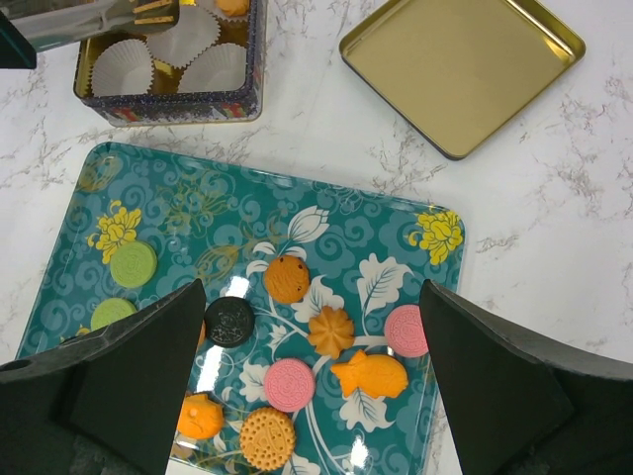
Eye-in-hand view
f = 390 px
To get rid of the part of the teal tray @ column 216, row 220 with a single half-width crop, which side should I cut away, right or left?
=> left
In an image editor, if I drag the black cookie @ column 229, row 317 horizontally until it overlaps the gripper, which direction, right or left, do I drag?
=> right
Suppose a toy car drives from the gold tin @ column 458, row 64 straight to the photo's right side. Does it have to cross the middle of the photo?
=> no
